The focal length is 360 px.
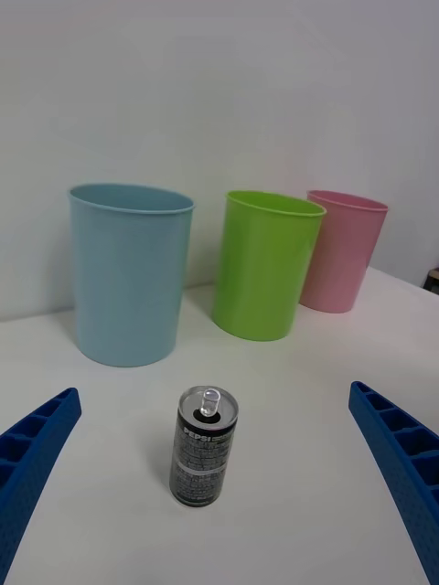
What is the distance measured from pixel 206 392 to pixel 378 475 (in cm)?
21.7

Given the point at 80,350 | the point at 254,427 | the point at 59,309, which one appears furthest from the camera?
the point at 59,309

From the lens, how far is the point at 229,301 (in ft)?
1.984

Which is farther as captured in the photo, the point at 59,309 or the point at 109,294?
the point at 59,309

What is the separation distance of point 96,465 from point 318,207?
0.484m

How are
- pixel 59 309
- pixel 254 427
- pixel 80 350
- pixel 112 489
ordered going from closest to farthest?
pixel 112 489, pixel 254 427, pixel 80 350, pixel 59 309

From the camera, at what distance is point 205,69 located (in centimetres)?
56.6

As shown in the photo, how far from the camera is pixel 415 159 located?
3.188 ft

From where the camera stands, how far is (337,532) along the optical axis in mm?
317

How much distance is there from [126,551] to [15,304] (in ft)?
1.362

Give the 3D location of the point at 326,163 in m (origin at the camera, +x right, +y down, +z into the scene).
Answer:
(0.240, -0.292, 0.796)

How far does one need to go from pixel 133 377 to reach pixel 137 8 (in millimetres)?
501

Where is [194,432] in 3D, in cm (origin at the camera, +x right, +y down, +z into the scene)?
(-1.9, 11.2, 29.0)

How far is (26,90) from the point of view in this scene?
1.496 feet

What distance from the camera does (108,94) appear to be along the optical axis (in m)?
0.508

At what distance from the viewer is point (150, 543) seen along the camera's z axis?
0.290 metres

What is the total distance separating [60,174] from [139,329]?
0.257 meters

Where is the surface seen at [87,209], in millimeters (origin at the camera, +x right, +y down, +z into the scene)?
(-149, -96, 407)

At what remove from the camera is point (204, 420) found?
0.971 feet

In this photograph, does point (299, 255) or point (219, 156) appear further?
point (219, 156)

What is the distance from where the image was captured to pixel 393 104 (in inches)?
32.87

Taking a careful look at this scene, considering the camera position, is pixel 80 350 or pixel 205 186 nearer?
pixel 80 350

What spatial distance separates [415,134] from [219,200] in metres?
0.609
